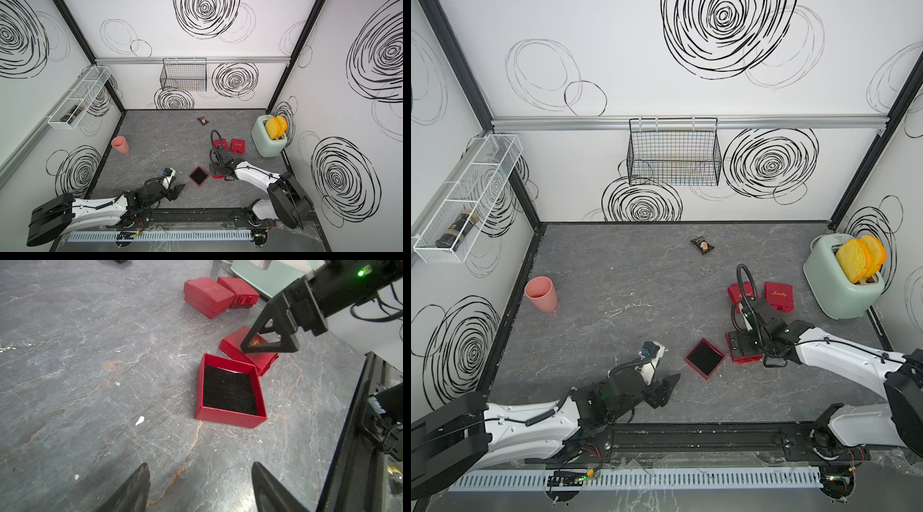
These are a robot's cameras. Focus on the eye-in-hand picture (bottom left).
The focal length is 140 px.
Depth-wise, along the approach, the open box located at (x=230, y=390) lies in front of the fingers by 4.6 inches.
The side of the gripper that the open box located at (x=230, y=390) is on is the right.
